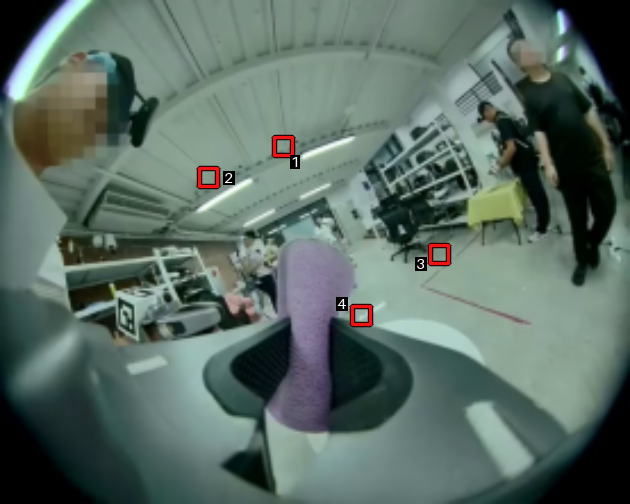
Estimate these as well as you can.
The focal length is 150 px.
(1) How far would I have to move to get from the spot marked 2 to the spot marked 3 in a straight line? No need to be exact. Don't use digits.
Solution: four hundred twenty-three centimetres
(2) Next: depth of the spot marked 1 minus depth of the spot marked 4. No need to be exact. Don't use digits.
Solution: eighty-seven centimetres
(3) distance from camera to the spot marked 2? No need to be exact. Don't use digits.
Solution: two hundred thirty-three centimetres
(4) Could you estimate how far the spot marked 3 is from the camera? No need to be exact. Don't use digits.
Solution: one hundred ninety-four centimetres
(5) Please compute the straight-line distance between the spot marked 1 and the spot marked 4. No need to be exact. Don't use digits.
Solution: three hundred twenty-two centimetres
